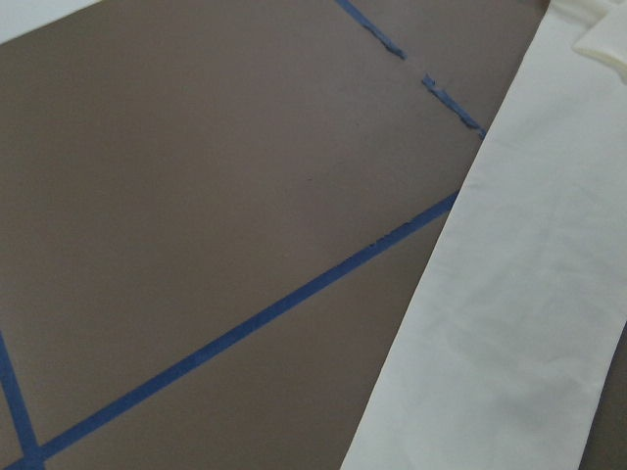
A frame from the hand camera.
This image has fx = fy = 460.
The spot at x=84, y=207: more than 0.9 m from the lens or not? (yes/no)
no
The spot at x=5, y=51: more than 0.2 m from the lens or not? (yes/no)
yes
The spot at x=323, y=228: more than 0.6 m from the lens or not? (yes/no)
no
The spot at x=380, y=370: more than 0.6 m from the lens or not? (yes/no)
no
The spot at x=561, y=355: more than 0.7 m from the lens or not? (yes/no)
no
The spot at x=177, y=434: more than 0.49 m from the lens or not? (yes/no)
no
